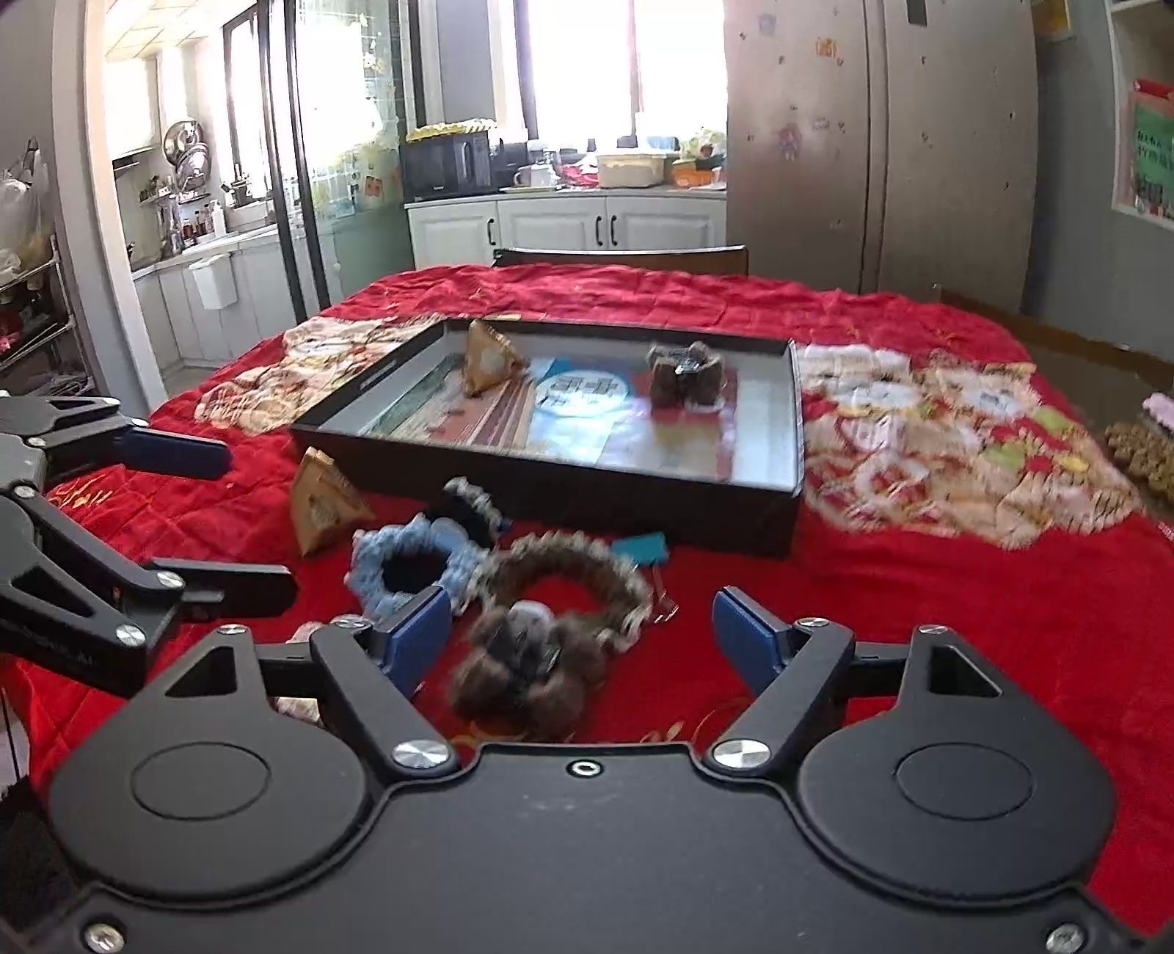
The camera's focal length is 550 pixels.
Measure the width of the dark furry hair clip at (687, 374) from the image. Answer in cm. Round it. 5 centimetres
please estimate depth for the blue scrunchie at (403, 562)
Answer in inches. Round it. 10 inches
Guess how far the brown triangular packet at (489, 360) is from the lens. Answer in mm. 432 millimetres
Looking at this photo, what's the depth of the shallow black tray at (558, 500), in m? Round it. 0.29 metres
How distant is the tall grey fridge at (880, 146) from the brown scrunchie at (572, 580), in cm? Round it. 147 centimetres
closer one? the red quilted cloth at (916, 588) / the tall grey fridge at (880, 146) the red quilted cloth
